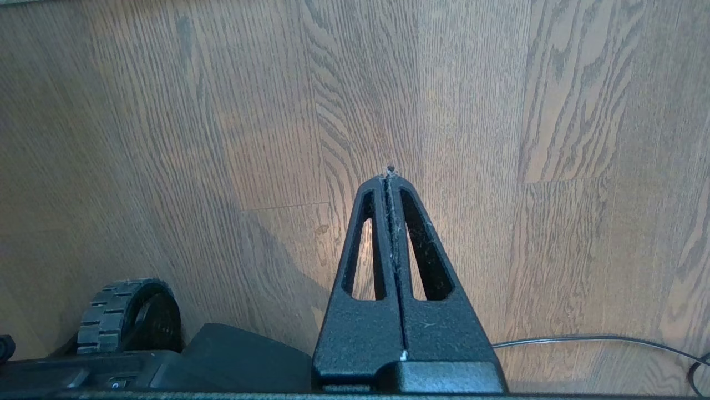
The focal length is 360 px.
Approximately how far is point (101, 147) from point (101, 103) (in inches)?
2.26

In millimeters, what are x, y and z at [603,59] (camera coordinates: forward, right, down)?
(391, 271, -156)

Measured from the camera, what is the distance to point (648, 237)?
1.569 feet

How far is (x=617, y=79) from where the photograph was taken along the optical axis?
399 mm

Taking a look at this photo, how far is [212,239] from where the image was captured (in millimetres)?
504

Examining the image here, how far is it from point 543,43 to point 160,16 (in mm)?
421

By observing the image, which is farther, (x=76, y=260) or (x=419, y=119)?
(x=76, y=260)

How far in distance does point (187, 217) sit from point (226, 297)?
0.456 ft

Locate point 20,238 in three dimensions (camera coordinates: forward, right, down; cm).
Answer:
(50.4, -48.2, 5.3)

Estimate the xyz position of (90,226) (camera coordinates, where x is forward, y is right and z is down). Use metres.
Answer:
(0.497, -0.377, 0.036)

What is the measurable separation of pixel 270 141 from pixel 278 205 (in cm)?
8.6

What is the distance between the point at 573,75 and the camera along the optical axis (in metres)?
0.398

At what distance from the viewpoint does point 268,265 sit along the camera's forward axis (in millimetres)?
518

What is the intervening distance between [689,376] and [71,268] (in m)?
0.979

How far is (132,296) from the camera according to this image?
0.452 m

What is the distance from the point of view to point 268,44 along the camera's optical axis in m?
0.400

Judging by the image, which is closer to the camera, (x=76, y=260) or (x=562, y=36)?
(x=562, y=36)

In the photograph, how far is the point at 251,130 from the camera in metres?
0.440

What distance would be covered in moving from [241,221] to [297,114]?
0.171 meters

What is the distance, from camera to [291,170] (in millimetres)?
459

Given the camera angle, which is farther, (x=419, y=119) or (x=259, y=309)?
(x=259, y=309)
